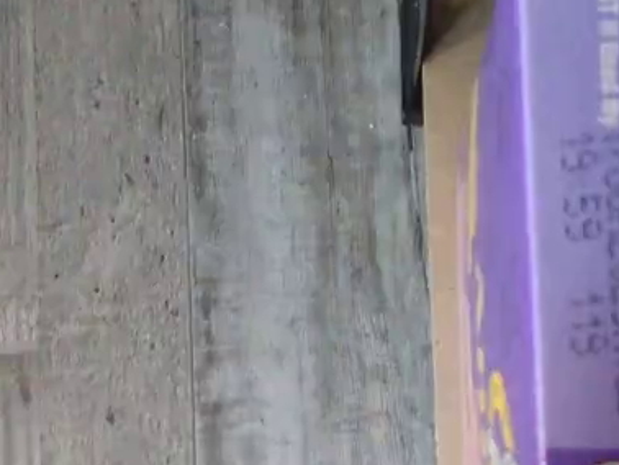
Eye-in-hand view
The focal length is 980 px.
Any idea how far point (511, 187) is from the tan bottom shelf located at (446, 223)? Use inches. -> 7in
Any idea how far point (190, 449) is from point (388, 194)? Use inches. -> 5in
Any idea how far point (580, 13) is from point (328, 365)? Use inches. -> 11in
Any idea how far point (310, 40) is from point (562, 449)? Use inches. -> 12in
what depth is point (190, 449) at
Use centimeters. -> 38cm
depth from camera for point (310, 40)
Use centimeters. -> 39cm
